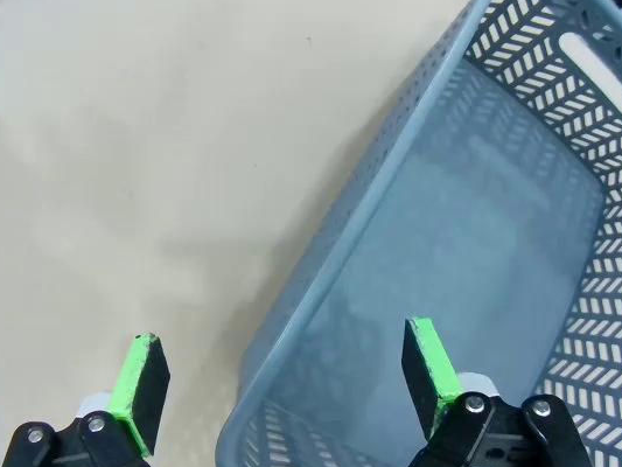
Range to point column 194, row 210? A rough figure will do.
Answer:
24 cm
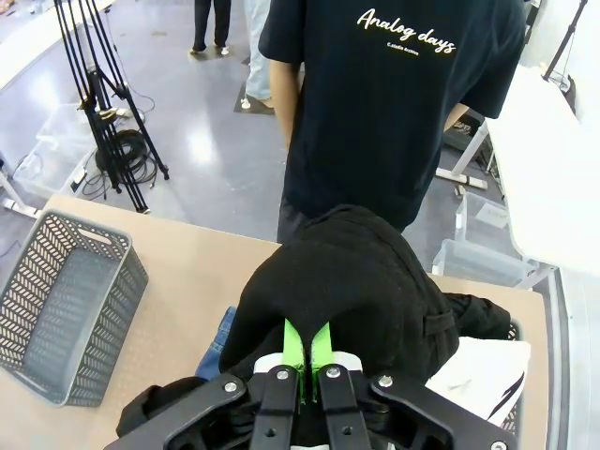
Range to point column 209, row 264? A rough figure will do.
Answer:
62 cm
